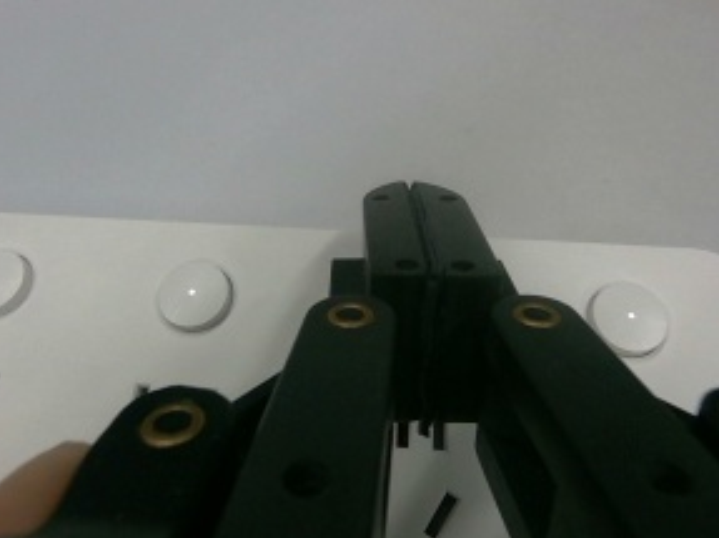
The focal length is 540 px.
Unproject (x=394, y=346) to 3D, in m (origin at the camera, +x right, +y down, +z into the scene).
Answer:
(0.005, 0.010, 0.073)

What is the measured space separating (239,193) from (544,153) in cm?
8.7

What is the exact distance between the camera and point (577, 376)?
66mm

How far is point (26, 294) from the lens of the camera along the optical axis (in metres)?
0.133

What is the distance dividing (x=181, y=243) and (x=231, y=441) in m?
0.085

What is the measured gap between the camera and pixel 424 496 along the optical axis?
97mm

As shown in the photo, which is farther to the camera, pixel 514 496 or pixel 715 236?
pixel 715 236

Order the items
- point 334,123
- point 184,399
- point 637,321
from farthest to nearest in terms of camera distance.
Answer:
point 334,123, point 637,321, point 184,399

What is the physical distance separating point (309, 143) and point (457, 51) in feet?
0.189

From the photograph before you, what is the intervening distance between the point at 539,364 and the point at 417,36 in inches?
5.33

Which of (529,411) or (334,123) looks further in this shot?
(334,123)

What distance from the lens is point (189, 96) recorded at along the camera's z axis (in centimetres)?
16.5

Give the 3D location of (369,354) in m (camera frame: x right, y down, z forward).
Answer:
(0.001, 0.011, 0.071)

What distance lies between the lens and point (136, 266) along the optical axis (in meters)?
0.136

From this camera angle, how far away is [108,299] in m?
0.133

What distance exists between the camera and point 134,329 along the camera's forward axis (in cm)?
13.0

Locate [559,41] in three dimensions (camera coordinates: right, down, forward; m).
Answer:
(0.064, -0.073, 0.170)

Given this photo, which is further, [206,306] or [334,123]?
[334,123]

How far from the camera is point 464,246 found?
9.5cm

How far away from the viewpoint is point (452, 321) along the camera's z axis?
0.087m

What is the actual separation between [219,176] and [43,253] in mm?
49

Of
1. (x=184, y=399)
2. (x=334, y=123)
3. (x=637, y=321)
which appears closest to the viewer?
(x=184, y=399)

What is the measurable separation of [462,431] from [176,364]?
0.067m
